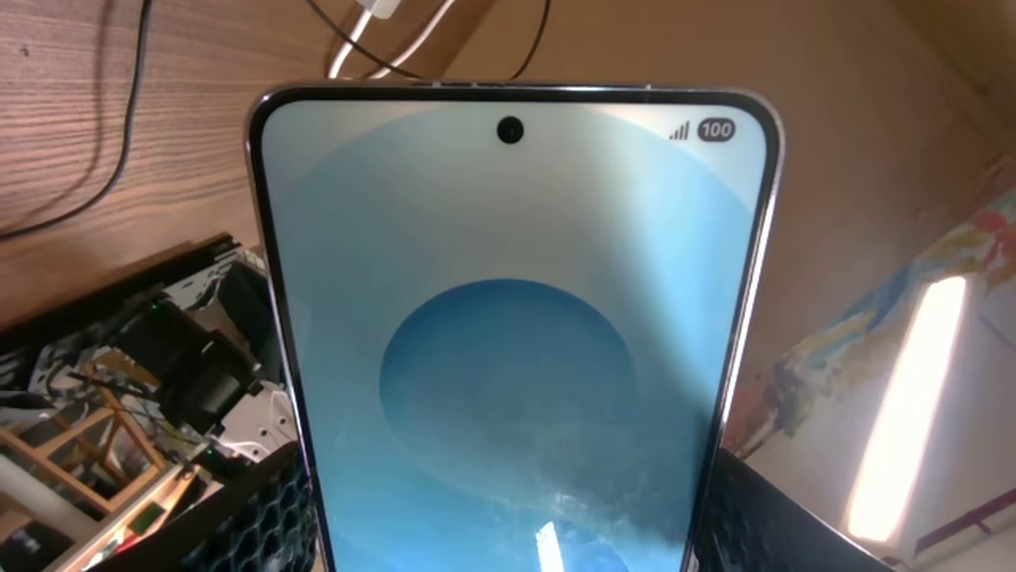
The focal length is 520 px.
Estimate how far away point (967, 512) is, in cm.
203.8
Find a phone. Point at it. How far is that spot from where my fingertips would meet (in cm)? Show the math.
Where the fingertips would meet: pixel (503, 469), depth ~ 9.5 cm
Phone: pixel (513, 228), depth ~ 7.4 cm
Ahead = object depth - fingertip depth = 7.4 - 9.5 = -2.1 cm
Right of the fingertips ~ 0.2 cm
Down from the fingertips ~ -4.2 cm
Total distance = sqrt(ahead**2 + right**2 + down**2) = sqrt((-2.1)**2 + 0.2**2 + (-4.2)**2) = 4.7 cm
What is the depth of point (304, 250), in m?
0.075
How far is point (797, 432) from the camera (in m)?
2.400
